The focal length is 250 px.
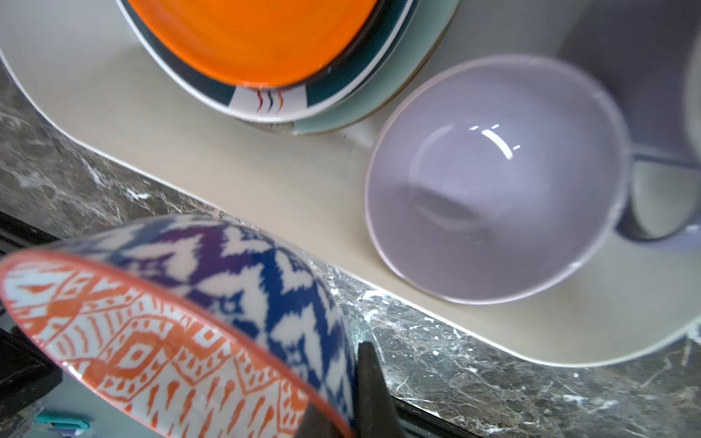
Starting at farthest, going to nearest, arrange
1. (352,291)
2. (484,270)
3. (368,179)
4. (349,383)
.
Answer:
1. (352,291)
2. (484,270)
3. (368,179)
4. (349,383)

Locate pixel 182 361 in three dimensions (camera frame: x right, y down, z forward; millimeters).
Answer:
(-83, 66, 120)

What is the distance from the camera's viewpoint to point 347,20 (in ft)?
0.393

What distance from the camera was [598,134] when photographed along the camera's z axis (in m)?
0.102

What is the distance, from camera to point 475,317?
14.2 centimetres

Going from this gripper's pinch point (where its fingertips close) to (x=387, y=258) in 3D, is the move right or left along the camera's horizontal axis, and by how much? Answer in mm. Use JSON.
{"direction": "right", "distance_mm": 22}

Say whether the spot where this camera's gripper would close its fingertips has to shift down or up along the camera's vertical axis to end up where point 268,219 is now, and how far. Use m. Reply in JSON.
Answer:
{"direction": "up", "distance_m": 0.049}

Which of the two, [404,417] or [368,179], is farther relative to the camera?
[404,417]

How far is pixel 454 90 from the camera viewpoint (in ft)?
0.368

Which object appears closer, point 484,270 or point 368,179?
point 368,179

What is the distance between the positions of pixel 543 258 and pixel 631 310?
2.06 inches

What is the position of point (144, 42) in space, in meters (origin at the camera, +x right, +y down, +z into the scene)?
(-0.125, -0.099, 0.148)

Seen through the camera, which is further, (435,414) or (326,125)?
(435,414)

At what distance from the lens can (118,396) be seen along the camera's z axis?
109 mm

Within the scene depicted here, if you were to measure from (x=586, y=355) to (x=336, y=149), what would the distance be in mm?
189

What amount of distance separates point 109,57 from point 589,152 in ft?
0.959

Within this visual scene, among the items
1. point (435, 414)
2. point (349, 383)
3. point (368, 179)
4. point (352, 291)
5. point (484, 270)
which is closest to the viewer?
point (349, 383)

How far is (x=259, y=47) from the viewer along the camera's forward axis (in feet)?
0.438

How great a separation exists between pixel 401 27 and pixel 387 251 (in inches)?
4.31

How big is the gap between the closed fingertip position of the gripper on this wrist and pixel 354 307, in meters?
0.159

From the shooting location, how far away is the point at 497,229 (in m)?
0.153

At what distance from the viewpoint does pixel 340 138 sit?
185mm

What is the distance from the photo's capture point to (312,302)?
0.222 feet

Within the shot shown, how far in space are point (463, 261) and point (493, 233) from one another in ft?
0.085

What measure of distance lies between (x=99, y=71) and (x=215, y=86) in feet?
0.286

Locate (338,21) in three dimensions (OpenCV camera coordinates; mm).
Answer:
(-6, -91, 121)

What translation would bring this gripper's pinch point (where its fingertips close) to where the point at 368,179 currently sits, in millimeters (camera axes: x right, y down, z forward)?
(10, -68, 29)
